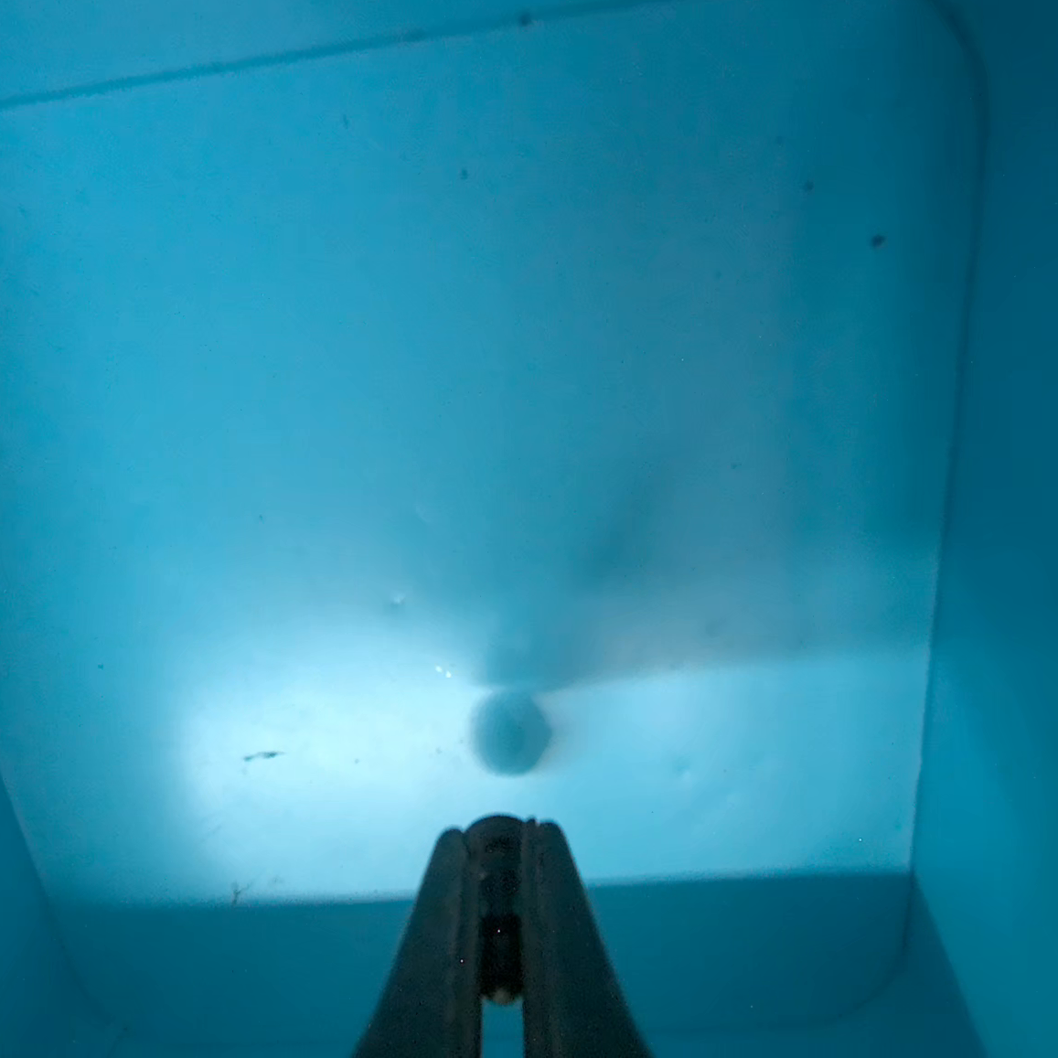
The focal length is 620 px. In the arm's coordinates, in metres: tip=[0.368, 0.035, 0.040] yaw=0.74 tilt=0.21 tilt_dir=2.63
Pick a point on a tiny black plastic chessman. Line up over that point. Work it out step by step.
Tiny black plastic chessman: at (499, 937)
Where the gripper would land: (497, 746)
Gap right in the image ≈ 0.002 m
Gap up in the image ≈ -0.005 m
Image right, in the arm's axes = (cos(yaw), sin(yaw)) = (cos(0.74), sin(0.74)) = (0.738, 0.674)
Image up, in the arm's axes = (-sin(yaw), cos(yaw)) = (-0.674, 0.738)
Move = gap right * image right + gap up * image up = 0.002 * (0.738, 0.674) + (-0.005) * (-0.674, 0.738) = (0.005, -0.002) m
Goal = tip + move = (0.368, 0.035) + (0.005, -0.002) = (0.373, 0.033) m
Distance to move = sqrt(0.005^2 + (-0.002)^2) = 0.005 m
Lined up before moving (within 0.02 m)? 0.005 < 0.02, so yes
